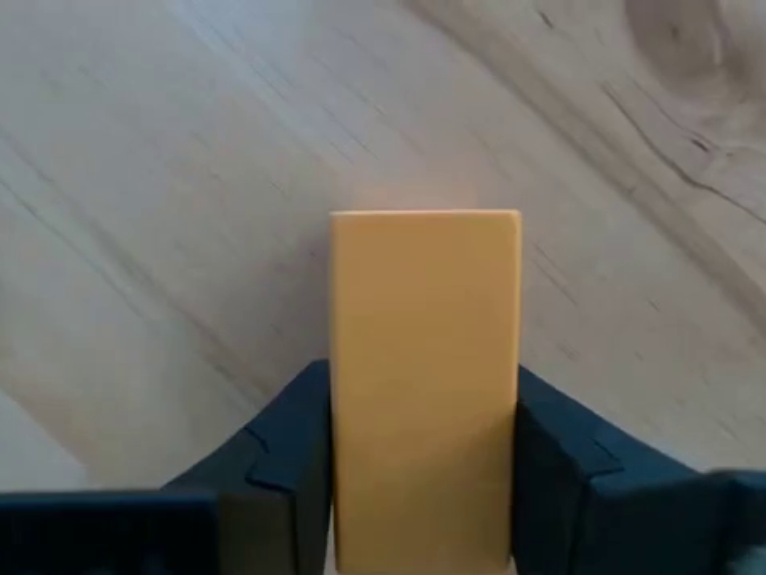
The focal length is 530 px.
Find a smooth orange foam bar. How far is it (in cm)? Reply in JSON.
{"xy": [425, 277], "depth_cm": 7.9}
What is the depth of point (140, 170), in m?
0.108
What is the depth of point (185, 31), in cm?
10.4
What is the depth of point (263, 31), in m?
0.103
